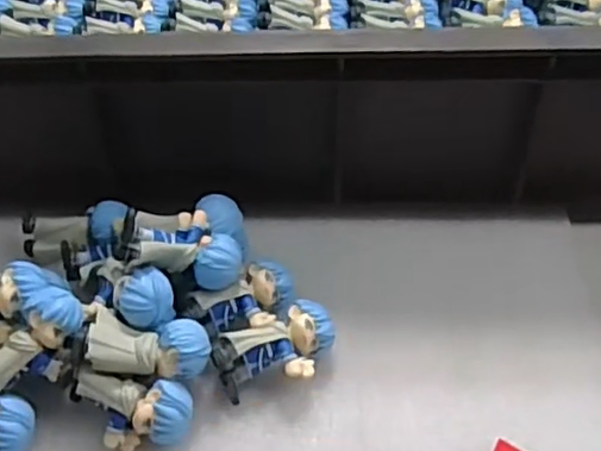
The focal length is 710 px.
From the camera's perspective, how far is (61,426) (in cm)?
35.0

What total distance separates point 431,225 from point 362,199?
0.157 ft

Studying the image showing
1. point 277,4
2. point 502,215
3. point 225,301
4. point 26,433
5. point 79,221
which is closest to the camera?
point 26,433

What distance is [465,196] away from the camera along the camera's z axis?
0.465 m

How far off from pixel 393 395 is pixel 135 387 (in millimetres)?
125

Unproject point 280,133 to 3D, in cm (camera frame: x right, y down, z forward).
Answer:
(-1.3, -6.0, 45.7)

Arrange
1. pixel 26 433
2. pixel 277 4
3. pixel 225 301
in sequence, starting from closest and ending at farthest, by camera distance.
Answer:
pixel 26 433 < pixel 225 301 < pixel 277 4

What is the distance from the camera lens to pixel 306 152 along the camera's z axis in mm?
463

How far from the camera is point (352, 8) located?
0.495 metres

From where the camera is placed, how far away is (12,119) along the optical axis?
0.401 metres

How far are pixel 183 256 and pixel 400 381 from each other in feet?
0.410

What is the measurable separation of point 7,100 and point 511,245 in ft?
1.004

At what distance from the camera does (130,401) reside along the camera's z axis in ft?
1.084

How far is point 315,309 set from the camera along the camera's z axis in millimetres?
362

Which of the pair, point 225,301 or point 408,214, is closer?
point 225,301

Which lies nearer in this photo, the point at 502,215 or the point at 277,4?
the point at 502,215

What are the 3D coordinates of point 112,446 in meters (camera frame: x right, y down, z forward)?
(-0.087, 0.102, 0.334)

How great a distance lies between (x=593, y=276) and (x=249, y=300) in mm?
192

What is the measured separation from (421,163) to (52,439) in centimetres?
27.1

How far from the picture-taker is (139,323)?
340 millimetres

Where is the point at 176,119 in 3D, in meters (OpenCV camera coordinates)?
(-0.076, -0.065, 0.430)

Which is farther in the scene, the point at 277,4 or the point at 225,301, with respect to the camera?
the point at 277,4

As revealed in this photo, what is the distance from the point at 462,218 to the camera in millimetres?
457
